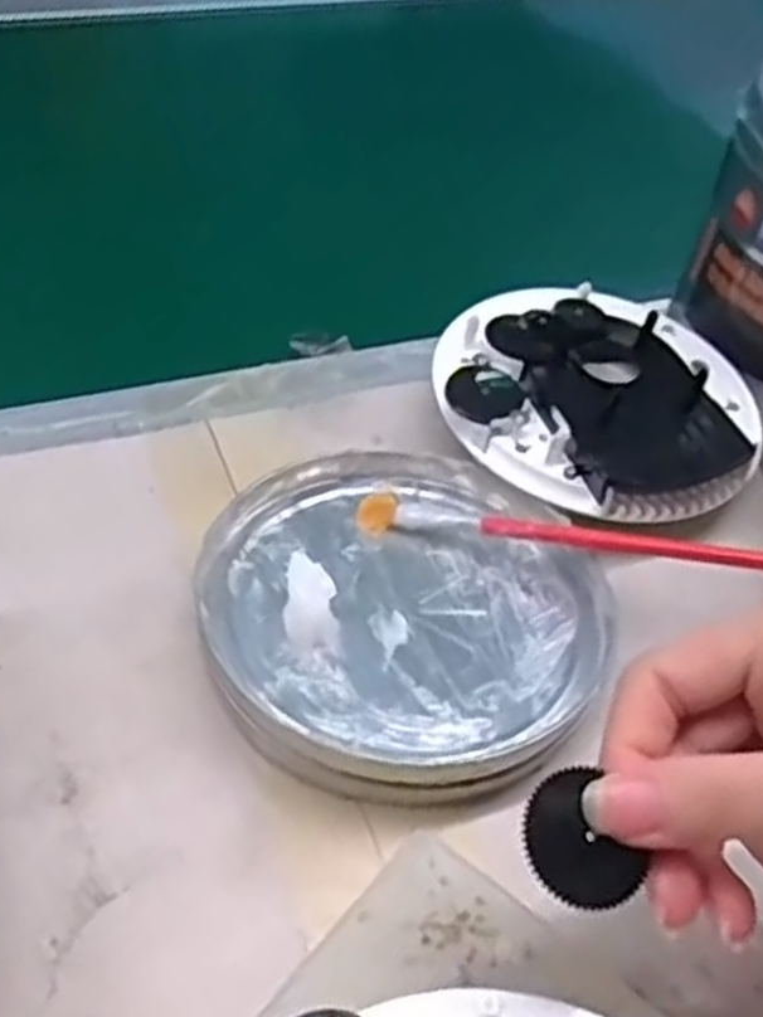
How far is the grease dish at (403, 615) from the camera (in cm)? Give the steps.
Endpoints: (198, 628), (613, 628)
Physical span ≈ 13.4 cm
Span in pixels = 613 − 198 = 415 px
Focal length ≈ 1010 px
Distance from the camera = focal length × physical span ÷ span in pixels = 1010 × 13.4 ÷ 415 = 32.6 cm
